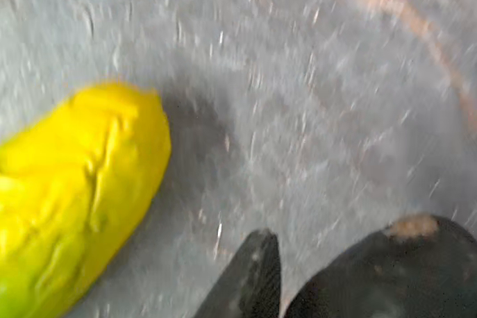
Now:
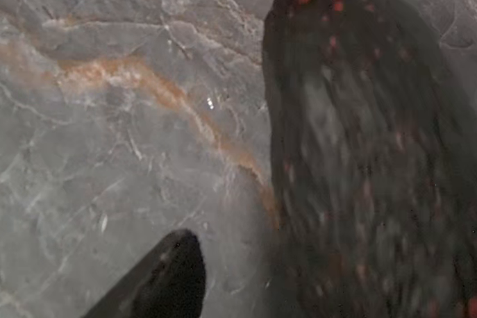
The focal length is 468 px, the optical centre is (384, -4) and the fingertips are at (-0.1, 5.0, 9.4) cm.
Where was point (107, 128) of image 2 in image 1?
[381, 32]
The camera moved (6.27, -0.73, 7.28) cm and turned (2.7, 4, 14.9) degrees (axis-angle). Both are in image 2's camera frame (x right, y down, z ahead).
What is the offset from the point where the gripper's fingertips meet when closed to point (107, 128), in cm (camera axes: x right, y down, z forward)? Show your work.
Same point in image 1: (381, 32)
Lens distortion: small
Without the rotation = (381, 32) rotated by (-2.7, -4, -14.9) degrees = (361, 58)
Disparity in x = 361 − 107 = 254 px
Pixels from centre = 361 − 384 = -23 px
Depth = (focal length × move right − pixels from centre × move ahead) / disparity = (468 × 6.27 − (-23) × 7.28) / 254 = (2934.36 − (-167.44)) / 254 = 3101.8 / 254 = 12.2 cm
Right of the camera = (x − centre x) × depth / focal length = (107 − 384) × 12.2 / 468 = -7.2 cm
Down from the camera = (y − centre y) × depth / focal length = (128 − (-4)) × 12.2 / 468 = 3.4 cm
From the fingertips = (right, down, depth) − fingertips = (-7.2, 3.4, 12.2) − (-0.1, 5.0, 9.4) = (-7.1, -1.6, 2.8) cm
Between the fingers? no
